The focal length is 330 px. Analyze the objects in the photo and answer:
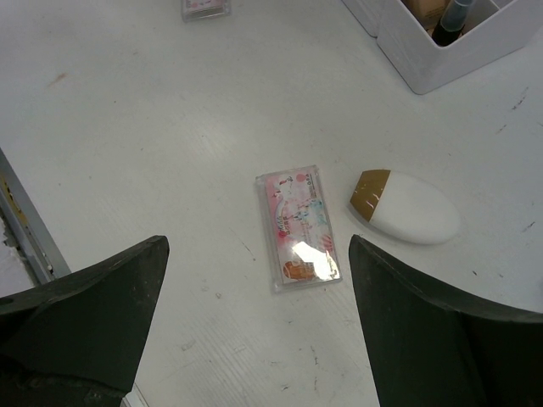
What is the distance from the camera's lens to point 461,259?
0.302m

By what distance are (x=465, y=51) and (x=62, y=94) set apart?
0.464m

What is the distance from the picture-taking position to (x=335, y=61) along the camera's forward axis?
1.273ft

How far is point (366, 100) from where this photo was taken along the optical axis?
36.7cm

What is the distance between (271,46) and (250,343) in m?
0.340

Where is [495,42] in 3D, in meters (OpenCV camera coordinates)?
(0.219, -0.163, 0.323)

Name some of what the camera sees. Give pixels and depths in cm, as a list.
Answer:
- pink flat packet [297,229]: 31.4 cm
- box [441,68]: 32.0 cm
- tan dark-capped bottle [451,19]: 28.7 cm

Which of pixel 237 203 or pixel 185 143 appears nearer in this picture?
pixel 237 203

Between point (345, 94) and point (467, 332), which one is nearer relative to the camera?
point (467, 332)

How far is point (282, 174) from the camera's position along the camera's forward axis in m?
0.335

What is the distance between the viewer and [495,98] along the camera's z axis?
35.0 cm

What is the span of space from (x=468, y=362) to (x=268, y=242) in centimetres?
27.0

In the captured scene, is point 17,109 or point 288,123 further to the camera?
point 17,109

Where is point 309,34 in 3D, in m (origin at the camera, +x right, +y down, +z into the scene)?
(0.046, -0.214, 0.405)

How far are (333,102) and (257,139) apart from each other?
9.5 centimetres

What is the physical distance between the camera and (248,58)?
404 mm

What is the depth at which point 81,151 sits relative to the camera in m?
0.389

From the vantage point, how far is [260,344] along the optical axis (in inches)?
11.76
